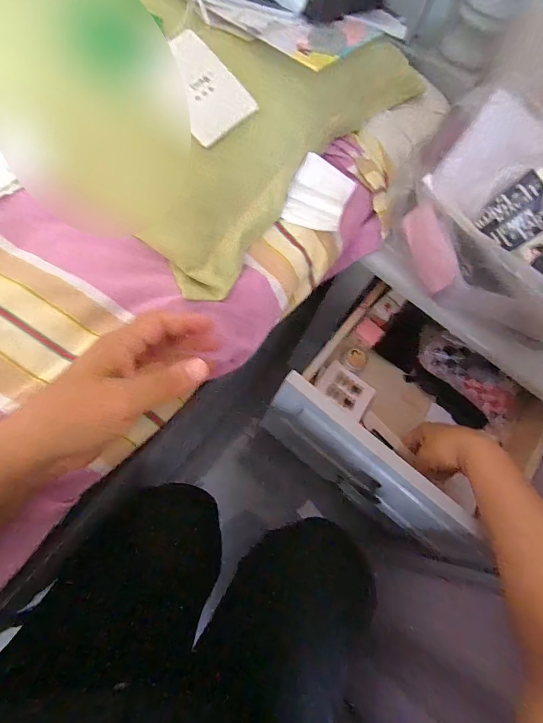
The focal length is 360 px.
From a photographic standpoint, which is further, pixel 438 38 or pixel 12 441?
pixel 438 38

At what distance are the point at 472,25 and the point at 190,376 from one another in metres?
0.67

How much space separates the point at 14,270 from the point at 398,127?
49.7 centimetres

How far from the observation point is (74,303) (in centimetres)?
30.2

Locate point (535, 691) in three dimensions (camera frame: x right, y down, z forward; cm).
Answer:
(18.7, 23.4, 25.7)

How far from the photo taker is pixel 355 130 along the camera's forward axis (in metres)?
0.47

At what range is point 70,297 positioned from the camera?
302 mm

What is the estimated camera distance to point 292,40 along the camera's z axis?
33.8 centimetres

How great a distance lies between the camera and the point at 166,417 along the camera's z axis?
0.32m

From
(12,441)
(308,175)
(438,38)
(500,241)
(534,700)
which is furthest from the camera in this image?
(438,38)

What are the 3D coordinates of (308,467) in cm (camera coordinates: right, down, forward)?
(6.1, 17.2, 59.2)

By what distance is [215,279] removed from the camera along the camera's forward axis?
1.114 ft

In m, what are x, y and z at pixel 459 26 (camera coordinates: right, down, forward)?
(0.274, -0.488, 0.528)

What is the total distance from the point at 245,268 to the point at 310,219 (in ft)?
0.32

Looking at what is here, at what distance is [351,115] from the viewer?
1.477ft

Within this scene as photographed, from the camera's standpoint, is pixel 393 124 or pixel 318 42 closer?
pixel 318 42

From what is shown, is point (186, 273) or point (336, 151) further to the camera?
point (336, 151)

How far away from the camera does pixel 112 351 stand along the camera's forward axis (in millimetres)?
220

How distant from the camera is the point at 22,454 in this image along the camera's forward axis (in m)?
0.20

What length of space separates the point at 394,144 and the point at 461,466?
423mm

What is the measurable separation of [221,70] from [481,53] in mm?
459

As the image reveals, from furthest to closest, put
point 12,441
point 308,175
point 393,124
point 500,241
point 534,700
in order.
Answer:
point 393,124
point 308,175
point 500,241
point 534,700
point 12,441

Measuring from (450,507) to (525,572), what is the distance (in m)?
0.11
